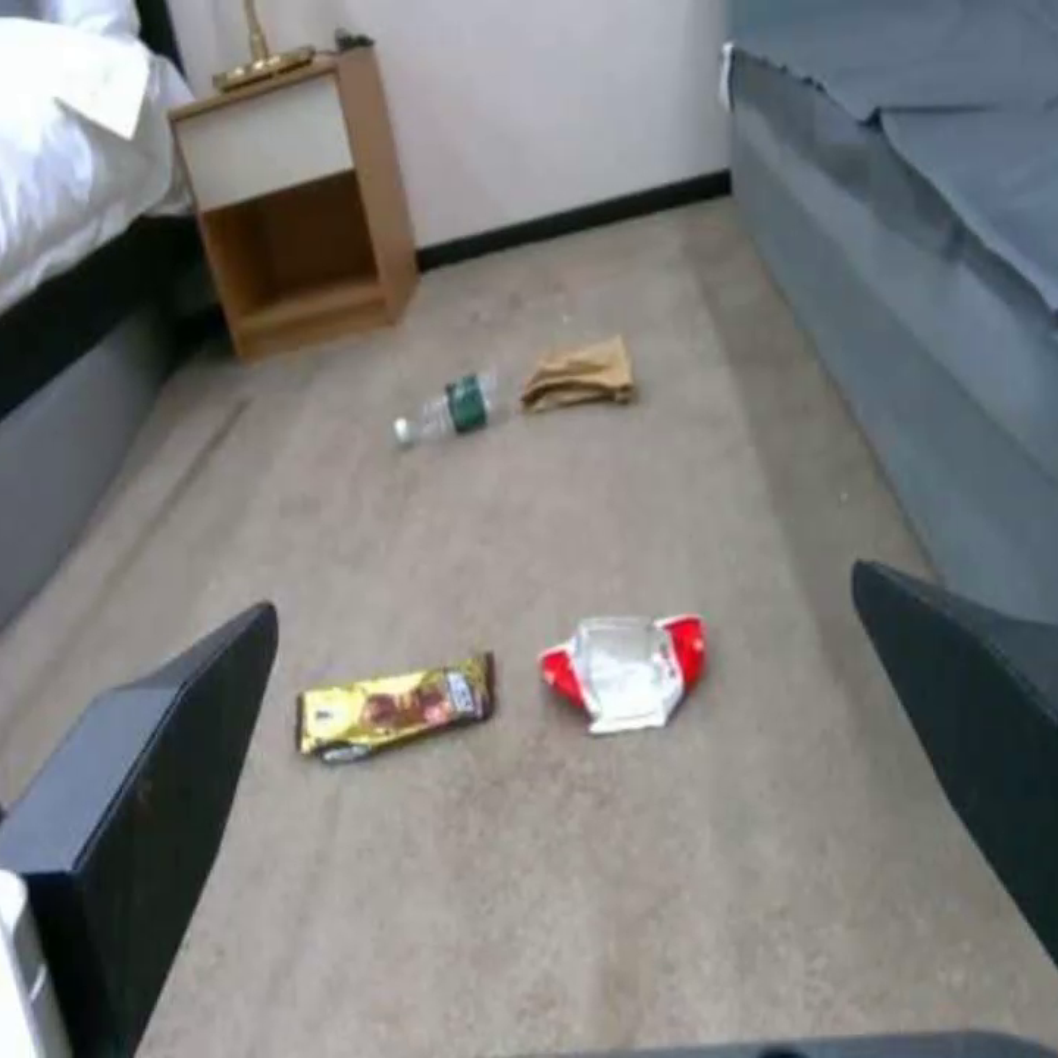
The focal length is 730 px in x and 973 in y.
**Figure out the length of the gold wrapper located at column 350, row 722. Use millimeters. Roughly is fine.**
204 millimeters

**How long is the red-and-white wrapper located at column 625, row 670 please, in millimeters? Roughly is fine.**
149 millimeters

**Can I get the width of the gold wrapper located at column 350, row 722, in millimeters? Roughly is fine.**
65 millimeters

